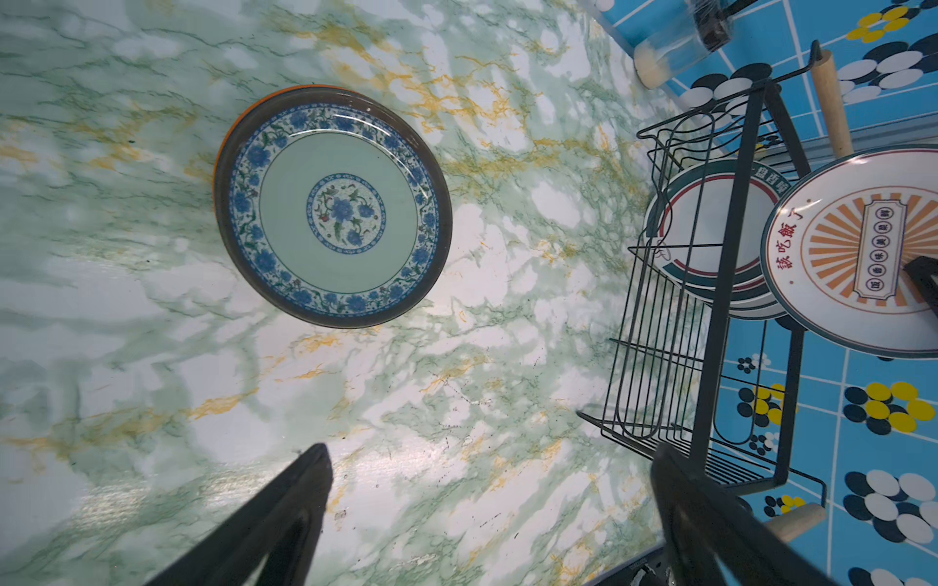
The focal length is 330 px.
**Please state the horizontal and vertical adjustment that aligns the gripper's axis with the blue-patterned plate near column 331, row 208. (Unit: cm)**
The gripper should go 10.7 centimeters left and 2.4 centimeters up.

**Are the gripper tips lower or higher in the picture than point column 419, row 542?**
In the picture, the gripper tips appear higher than point column 419, row 542.

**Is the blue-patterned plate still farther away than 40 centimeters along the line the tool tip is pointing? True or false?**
false

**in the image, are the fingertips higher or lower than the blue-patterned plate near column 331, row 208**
In the image, the fingertips appear lower than the blue-patterned plate near column 331, row 208.

